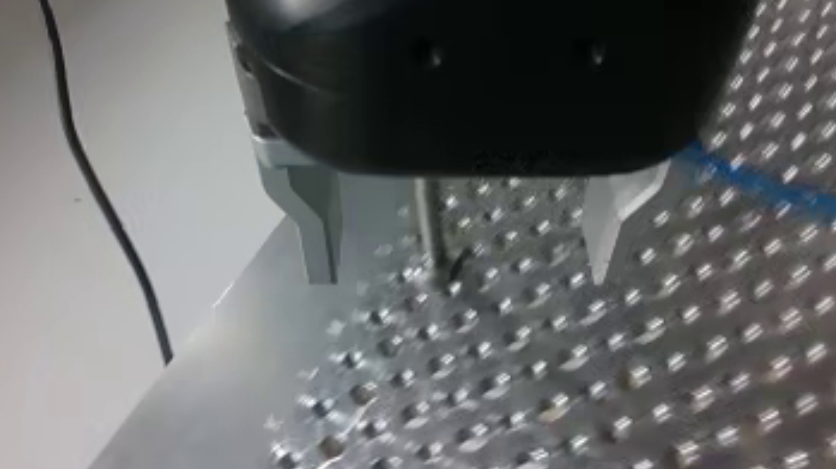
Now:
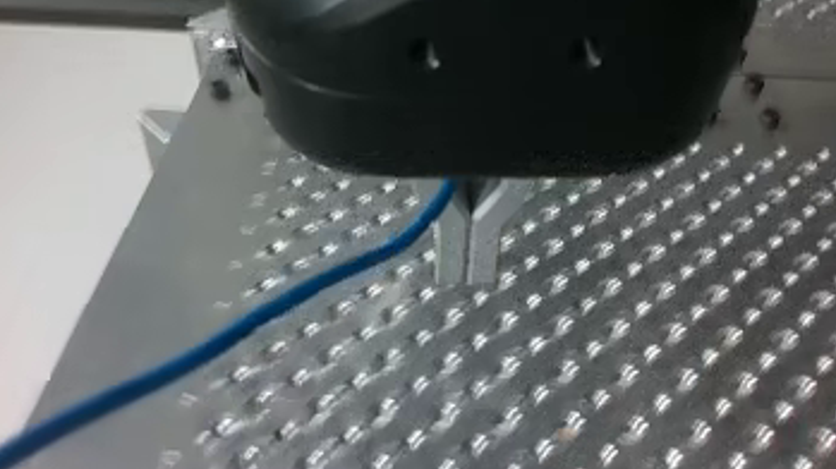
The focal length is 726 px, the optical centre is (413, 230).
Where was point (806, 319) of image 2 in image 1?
out of view
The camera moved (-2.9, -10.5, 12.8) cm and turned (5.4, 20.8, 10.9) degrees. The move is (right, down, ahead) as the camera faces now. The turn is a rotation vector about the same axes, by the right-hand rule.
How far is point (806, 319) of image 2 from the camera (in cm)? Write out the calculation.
In image 1: out of view, so can't triangulate
Depth by eye ≈ 26.9 cm
